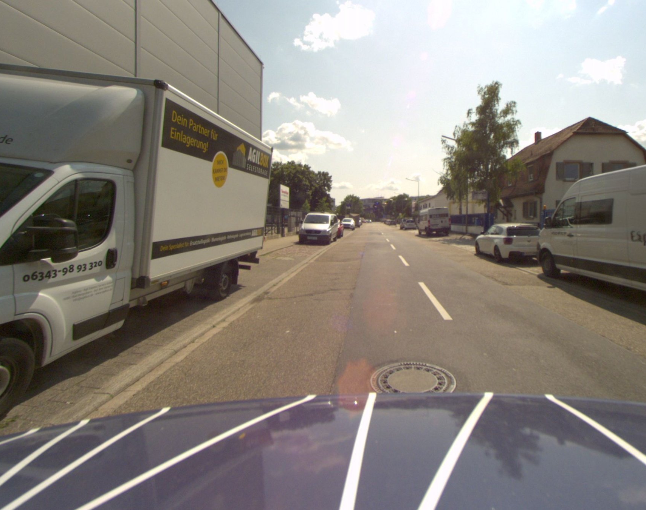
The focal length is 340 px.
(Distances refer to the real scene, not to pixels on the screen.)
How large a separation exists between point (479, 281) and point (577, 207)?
2.97 m

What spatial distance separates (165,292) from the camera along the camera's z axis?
15.9 ft

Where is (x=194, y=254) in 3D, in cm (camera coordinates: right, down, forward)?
(-181, -4, 543)

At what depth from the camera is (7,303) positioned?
304 centimetres

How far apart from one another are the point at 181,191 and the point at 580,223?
7.90 meters

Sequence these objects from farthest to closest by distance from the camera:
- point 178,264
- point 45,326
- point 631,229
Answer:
point 631,229 > point 178,264 > point 45,326

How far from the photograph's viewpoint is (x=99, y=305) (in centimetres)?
392

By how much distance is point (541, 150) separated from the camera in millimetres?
26828

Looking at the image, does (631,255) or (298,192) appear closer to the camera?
(631,255)

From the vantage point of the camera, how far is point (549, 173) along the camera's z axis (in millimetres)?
23671

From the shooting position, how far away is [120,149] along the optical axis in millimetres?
3881

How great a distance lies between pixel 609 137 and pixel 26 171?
3219cm

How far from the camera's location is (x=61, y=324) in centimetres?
353

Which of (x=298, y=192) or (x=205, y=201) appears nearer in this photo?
(x=205, y=201)

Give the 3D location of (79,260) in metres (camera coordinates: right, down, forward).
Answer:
(-2.26, 0.02, 3.68)

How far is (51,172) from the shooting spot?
3392 mm

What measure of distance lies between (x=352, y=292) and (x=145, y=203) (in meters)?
4.71

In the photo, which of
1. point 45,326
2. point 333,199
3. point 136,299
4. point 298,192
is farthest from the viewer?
point 333,199

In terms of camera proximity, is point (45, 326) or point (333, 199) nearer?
point (45, 326)

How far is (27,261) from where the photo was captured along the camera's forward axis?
3048mm

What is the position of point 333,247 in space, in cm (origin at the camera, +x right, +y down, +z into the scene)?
(77, -46, 1975)

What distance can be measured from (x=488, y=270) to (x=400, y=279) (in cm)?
387

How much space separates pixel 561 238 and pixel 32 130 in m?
9.53
